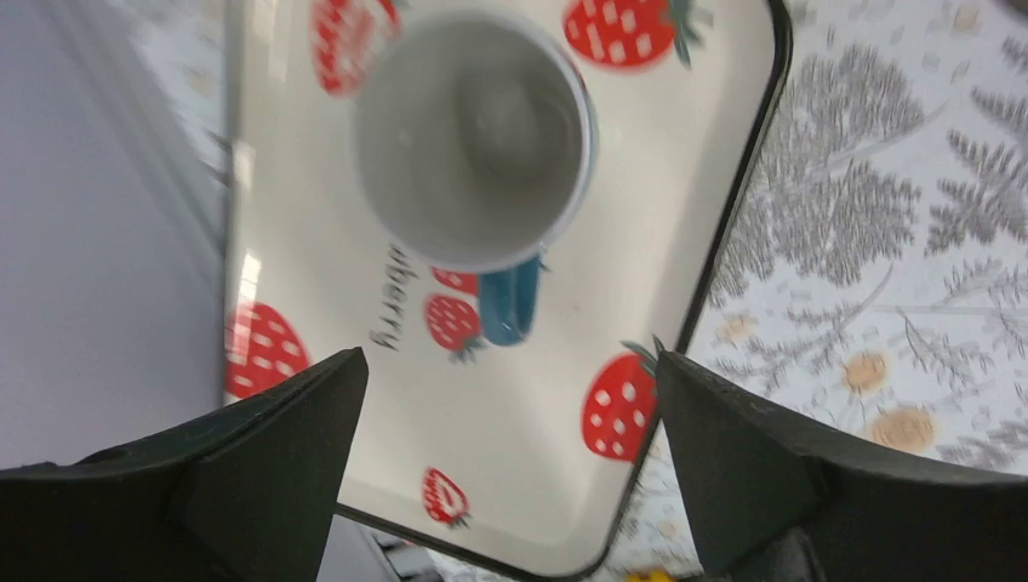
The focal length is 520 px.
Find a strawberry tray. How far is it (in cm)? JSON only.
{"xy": [534, 449], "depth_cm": 31.3}
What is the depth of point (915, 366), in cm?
25.5
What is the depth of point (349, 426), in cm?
13.7
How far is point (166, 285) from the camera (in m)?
0.36
